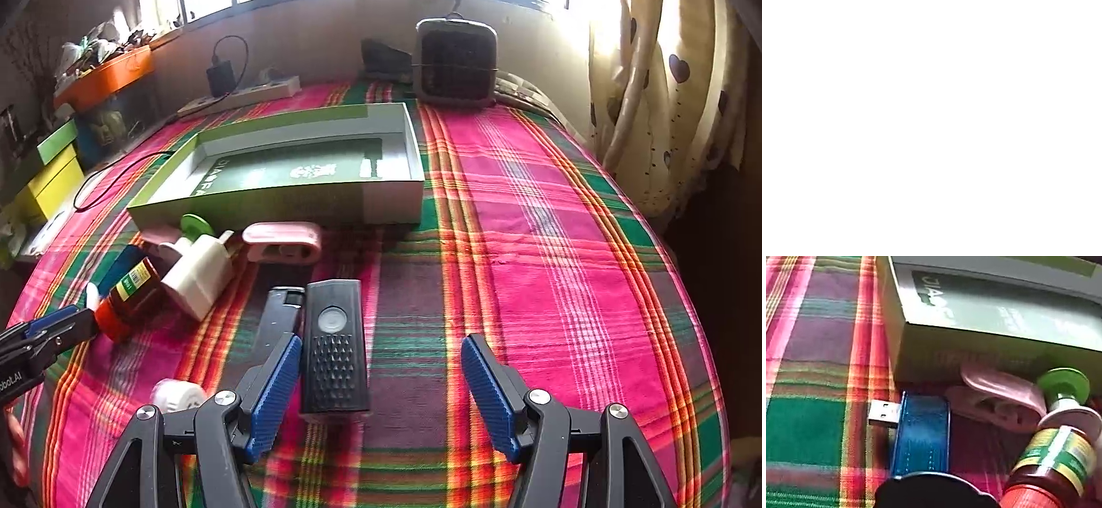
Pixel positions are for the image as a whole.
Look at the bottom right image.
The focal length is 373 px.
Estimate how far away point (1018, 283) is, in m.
0.300
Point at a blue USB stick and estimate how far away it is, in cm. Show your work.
Location: (920, 438)
Opposite edges: (895, 435), (950, 436)
Apparent size = √((950 - 895)² + (436 - 435)²) = 55 px
True size ≈ 2.2 cm
Depth = focal length × true size / apparent size = 373 × 2.2 / 55 = 14.9 cm
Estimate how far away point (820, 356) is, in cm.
19.0
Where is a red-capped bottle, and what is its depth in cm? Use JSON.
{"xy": [1050, 481], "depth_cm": 12.9}
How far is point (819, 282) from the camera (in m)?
0.240
